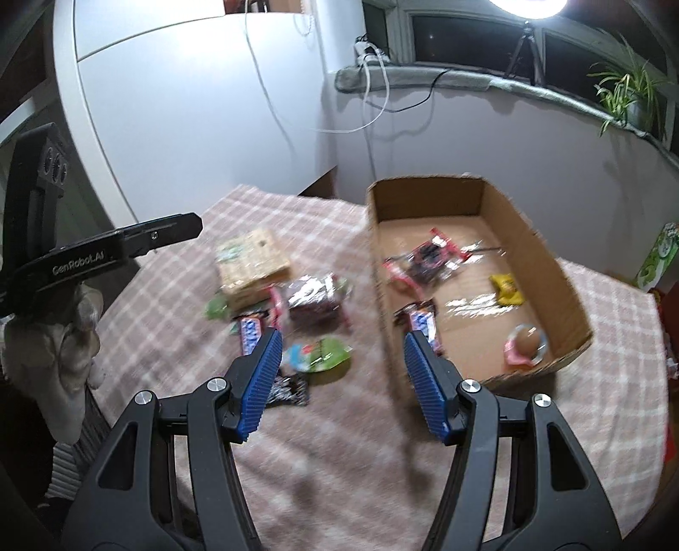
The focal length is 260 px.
Operator: The point at (329, 254): more than 0.6m from the lens or not? Return JSON.
Robot: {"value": false}
Operator: Camera distance of the point at (450, 78), in metres? Return JSON.
Robot: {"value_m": 0.458}
Operator: Is it the point at (515, 130) or the point at (538, 313) that's closer to the camera? Return JSON.
Robot: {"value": "point at (538, 313)"}
Operator: From the camera, how far is the point at (440, 92), in metres? Return JSON.
Robot: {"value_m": 0.499}
Operator: what depth is the point at (178, 443) at
In metres, please. Return JSON.
Robot: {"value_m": 0.160}
